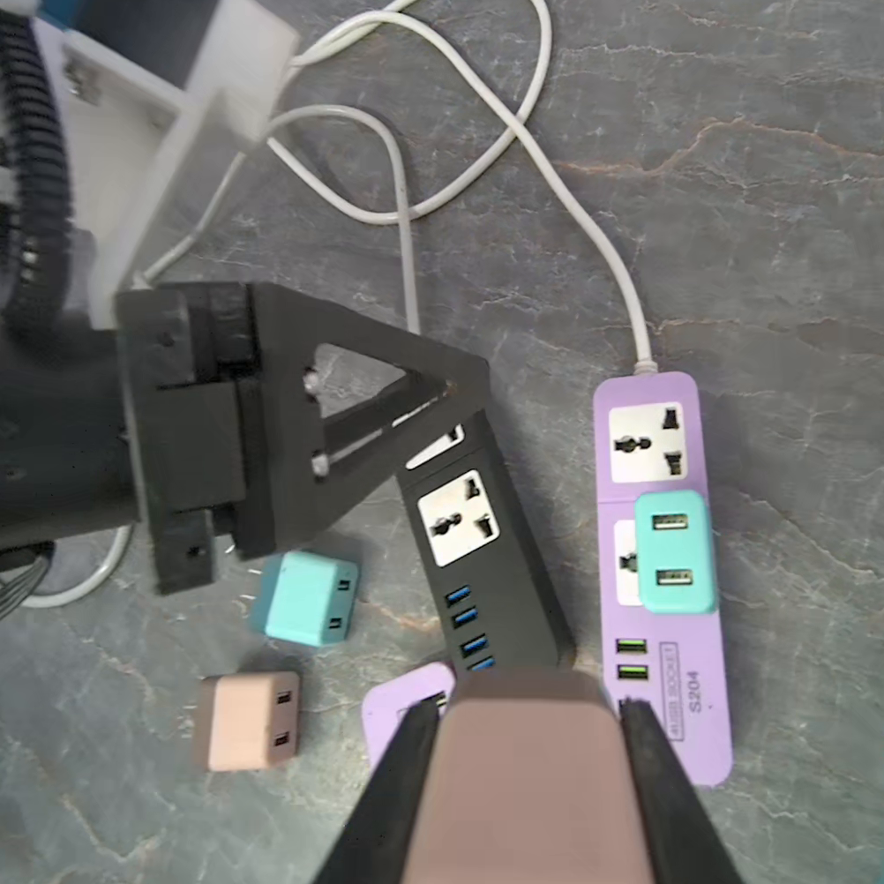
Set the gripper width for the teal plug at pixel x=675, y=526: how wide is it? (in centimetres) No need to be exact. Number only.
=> 3
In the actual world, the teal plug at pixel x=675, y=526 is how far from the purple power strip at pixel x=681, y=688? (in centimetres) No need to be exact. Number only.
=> 7
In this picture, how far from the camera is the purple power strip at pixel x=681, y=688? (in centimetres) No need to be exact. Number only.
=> 24
